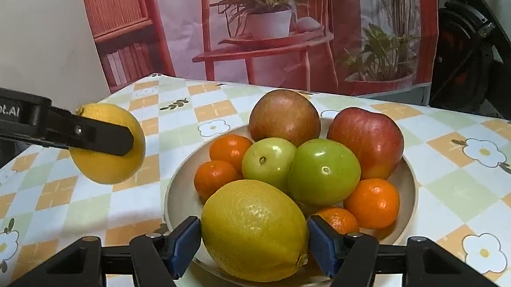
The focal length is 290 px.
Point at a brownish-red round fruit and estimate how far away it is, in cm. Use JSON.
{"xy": [283, 113], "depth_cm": 24.6}
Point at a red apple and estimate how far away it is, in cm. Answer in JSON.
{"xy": [374, 138], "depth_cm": 19.5}
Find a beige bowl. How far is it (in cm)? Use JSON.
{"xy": [307, 282], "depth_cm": 14.0}
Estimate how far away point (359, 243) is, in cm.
8.7
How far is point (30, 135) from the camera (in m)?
0.102
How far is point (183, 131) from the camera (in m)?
0.366
